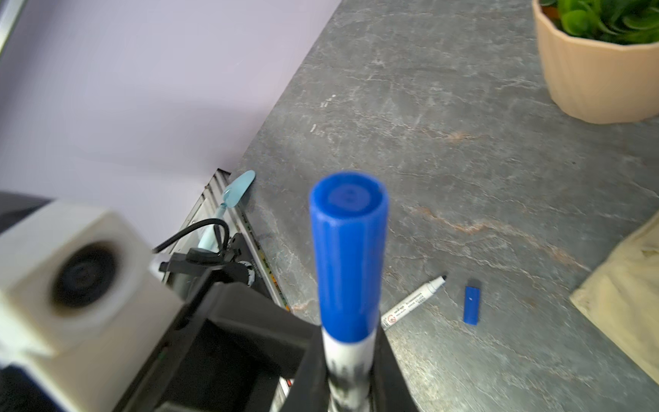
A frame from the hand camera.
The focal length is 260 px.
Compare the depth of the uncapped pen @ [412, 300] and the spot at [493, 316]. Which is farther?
That would be the uncapped pen @ [412, 300].
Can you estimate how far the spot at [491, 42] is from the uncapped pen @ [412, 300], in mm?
Just about 325 mm.
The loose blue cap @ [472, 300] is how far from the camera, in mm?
About 255 mm.
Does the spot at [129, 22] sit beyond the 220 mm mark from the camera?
yes
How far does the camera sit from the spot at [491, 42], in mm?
The depth is 314 mm.
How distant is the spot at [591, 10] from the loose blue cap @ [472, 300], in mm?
My estimate is 238 mm.
